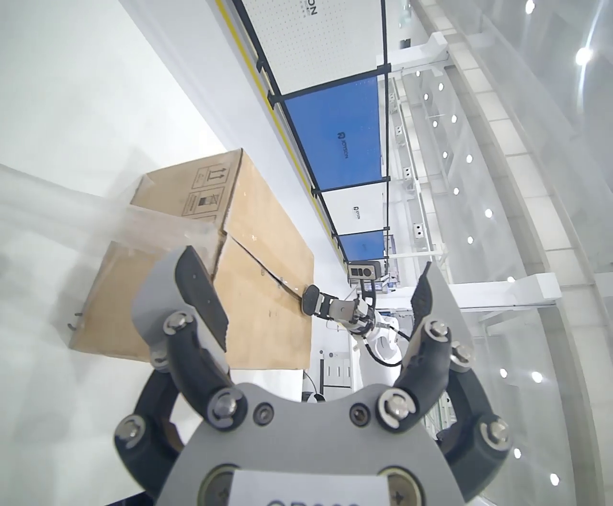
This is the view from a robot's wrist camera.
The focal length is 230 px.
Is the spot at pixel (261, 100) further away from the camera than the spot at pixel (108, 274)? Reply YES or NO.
YES
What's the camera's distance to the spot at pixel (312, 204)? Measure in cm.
345 centimeters
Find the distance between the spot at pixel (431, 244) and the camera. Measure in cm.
622 centimeters
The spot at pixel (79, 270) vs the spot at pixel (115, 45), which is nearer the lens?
The spot at pixel (79, 270)
